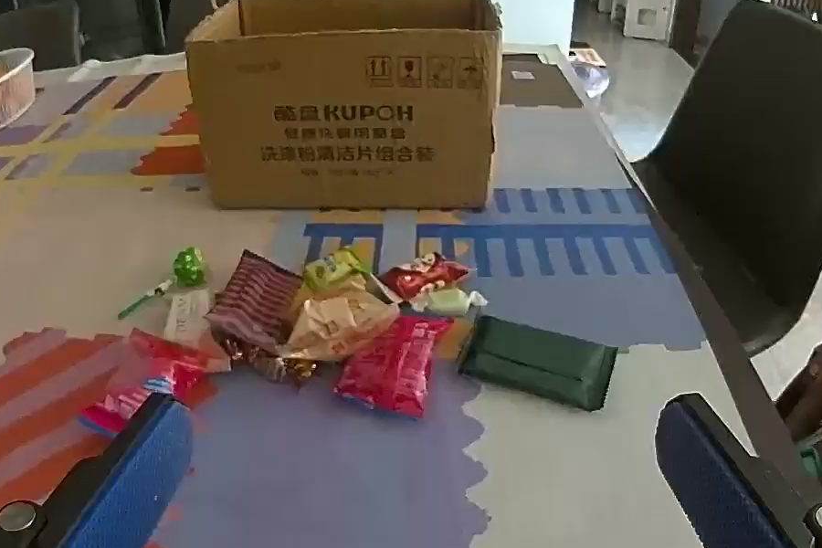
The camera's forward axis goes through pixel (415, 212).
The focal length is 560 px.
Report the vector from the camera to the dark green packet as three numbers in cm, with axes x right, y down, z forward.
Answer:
[7.8, 8.0, 31.0]
